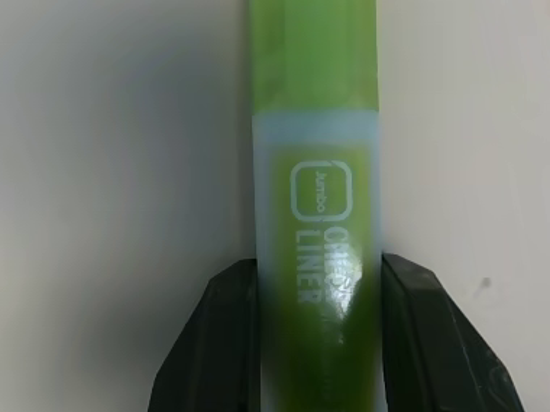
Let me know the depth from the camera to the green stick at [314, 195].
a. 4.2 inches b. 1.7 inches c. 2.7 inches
a.
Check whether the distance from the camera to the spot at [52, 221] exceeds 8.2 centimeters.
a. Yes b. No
a.
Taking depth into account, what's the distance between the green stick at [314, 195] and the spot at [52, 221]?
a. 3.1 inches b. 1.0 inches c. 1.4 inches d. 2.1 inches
d.
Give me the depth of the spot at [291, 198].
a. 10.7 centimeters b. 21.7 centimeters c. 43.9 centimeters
a.
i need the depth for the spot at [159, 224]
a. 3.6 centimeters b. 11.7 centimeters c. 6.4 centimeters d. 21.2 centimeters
b.
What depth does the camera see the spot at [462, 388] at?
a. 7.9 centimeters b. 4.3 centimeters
a.
